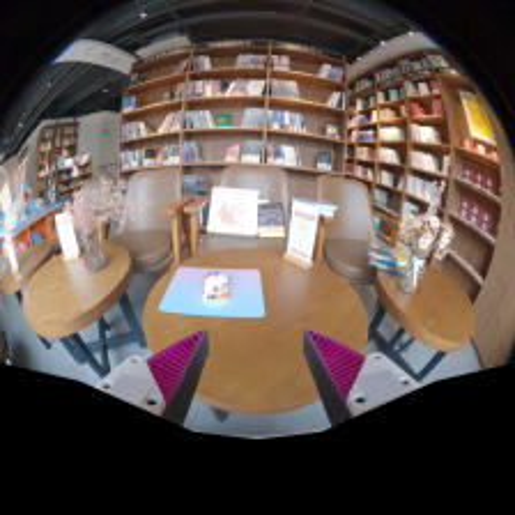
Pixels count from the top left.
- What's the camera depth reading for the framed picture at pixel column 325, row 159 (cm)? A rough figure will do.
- Depth: 196 cm.
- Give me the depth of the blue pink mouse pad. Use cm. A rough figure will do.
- Somewhere near 50 cm.
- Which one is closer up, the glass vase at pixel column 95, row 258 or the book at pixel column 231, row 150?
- That's the glass vase.
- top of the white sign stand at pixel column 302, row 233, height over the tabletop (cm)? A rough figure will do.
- It reaches 19 cm.
